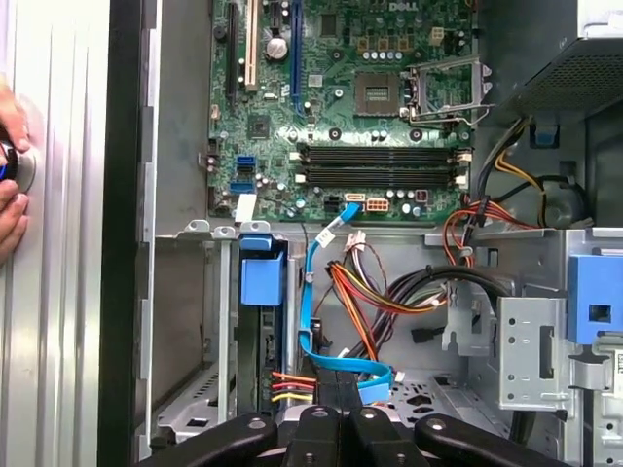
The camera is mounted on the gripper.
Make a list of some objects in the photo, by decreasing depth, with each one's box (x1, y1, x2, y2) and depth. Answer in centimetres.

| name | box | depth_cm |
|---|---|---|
| green motherboard | [204, 0, 474, 224] | 36.1 |
| black cable bundle | [346, 266, 509, 358] | 31.8 |
| metal drive bracket | [442, 281, 492, 357] | 30.8 |
| metal drive bracket | [157, 365, 219, 444] | 24.2 |
| metal drive bracket | [175, 219, 213, 241] | 22.2 |
| metal drive bracket | [239, 221, 271, 234] | 22.2 |
| metal drive bracket | [212, 227, 237, 423] | 22.0 |
| blue plastic latch | [240, 252, 283, 306] | 22.0 |
| blue plastic latch | [239, 234, 273, 251] | 21.5 |
| metal drive bracket | [498, 298, 575, 412] | 20.4 |
| metal drive bracket | [569, 348, 608, 391] | 19.9 |
| blue plastic latch | [568, 255, 623, 344] | 19.4 |

